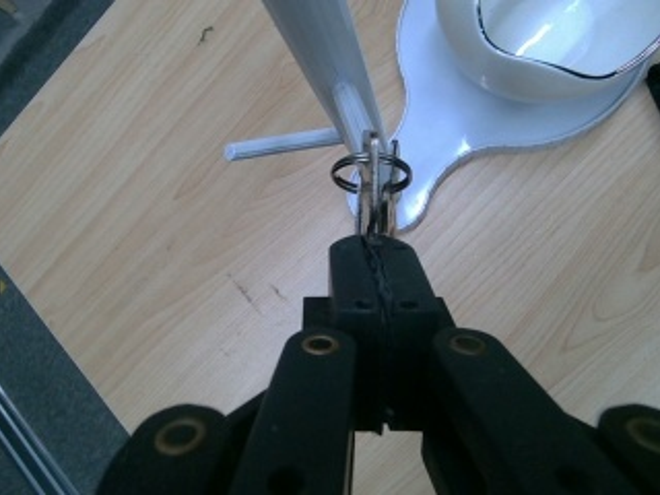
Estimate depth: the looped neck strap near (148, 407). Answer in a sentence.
This image doesn't seem to have a looped neck strap in it.

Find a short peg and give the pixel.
(357, 110)

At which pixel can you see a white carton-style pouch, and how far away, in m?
The camera can't see the white carton-style pouch from here.

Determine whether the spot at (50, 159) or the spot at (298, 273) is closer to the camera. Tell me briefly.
Looks like the spot at (298, 273).

